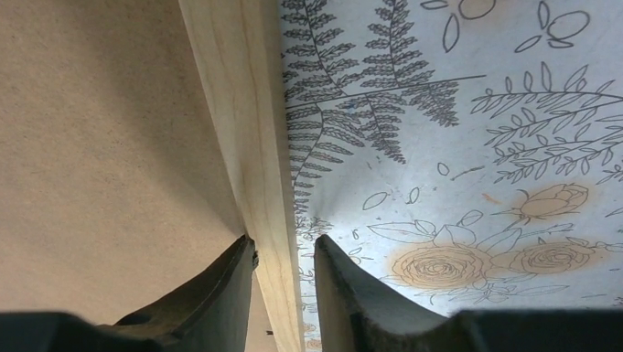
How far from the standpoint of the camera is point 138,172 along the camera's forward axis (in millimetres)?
128

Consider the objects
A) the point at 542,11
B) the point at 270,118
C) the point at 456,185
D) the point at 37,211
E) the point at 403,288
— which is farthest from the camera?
the point at 403,288

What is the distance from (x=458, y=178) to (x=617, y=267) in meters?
0.09

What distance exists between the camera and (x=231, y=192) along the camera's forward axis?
132 millimetres

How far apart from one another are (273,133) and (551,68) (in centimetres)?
6.7

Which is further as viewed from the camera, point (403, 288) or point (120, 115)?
point (403, 288)

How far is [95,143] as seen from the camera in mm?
118

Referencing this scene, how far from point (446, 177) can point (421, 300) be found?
3.91 inches

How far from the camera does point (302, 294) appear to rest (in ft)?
0.68

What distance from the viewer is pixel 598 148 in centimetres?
11.1

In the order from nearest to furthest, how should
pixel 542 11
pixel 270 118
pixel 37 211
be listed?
pixel 542 11 → pixel 270 118 → pixel 37 211

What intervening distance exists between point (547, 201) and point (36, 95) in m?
0.16

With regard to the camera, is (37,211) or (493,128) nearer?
(493,128)

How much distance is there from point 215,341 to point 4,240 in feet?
0.53

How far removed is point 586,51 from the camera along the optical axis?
0.294 feet

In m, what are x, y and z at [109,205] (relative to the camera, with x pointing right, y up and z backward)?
(-0.076, -0.011, -0.144)

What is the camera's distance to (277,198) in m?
0.13

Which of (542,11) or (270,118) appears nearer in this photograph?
(542,11)

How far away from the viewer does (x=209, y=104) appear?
10.1 cm

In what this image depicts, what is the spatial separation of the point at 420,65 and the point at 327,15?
25 millimetres

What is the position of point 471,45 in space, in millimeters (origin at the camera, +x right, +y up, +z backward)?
(35, 29, -90)

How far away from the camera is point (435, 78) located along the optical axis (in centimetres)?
9.8

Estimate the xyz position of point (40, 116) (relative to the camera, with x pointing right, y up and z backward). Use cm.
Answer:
(-7.9, 1.7, -11.1)
